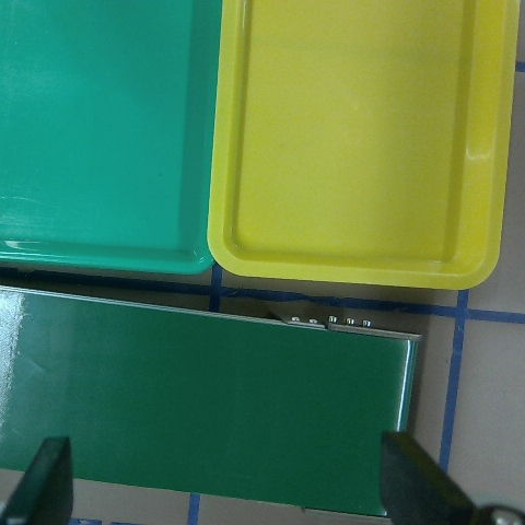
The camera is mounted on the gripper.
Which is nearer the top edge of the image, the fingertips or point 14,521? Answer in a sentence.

The fingertips are nearer the top of the image than point 14,521.

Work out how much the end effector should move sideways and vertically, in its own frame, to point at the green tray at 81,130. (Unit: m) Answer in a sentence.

Go 0.111 m left and 0.153 m up.

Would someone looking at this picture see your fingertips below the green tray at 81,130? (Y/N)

Y.

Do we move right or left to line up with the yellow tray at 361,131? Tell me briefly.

Hmm, right.

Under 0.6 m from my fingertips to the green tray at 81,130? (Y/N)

Y

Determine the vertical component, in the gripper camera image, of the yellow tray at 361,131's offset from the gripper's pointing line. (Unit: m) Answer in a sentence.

Shift 0.152 m up to line up.

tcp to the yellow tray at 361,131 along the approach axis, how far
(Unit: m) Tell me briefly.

Estimated 0.336 m.

